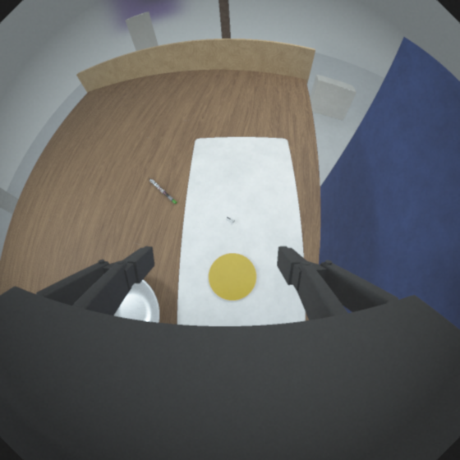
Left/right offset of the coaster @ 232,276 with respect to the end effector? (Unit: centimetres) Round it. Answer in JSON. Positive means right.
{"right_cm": 2}
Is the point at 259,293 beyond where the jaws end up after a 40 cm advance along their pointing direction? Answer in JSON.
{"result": false}
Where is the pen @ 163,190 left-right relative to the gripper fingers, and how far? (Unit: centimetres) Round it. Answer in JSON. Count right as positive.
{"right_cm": -14}
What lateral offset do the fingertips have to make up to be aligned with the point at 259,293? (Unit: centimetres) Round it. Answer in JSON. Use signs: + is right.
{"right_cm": 7}
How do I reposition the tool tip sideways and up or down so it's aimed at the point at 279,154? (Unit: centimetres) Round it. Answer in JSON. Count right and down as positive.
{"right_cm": 14, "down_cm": -13}
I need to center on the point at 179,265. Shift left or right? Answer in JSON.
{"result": "left"}
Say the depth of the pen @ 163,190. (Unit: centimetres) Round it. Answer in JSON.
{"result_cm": 42}
